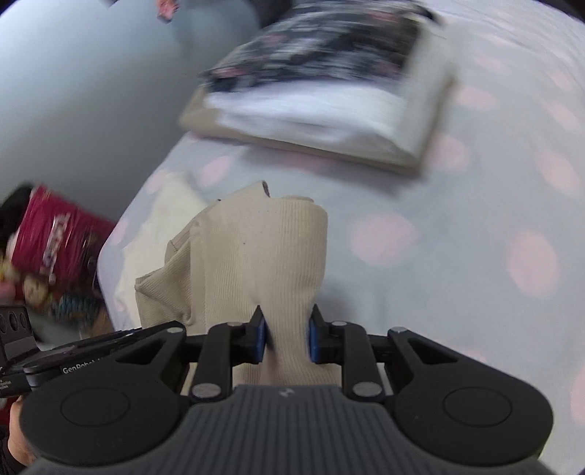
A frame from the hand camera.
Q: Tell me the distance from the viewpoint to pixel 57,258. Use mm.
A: about 797 millimetres
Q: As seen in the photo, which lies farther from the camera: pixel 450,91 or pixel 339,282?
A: pixel 450,91
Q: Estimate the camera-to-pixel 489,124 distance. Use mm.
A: about 280 millimetres
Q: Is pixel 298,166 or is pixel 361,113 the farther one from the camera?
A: pixel 298,166
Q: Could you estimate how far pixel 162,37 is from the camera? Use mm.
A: about 897 millimetres
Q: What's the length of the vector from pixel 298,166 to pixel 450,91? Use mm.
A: about 280 millimetres
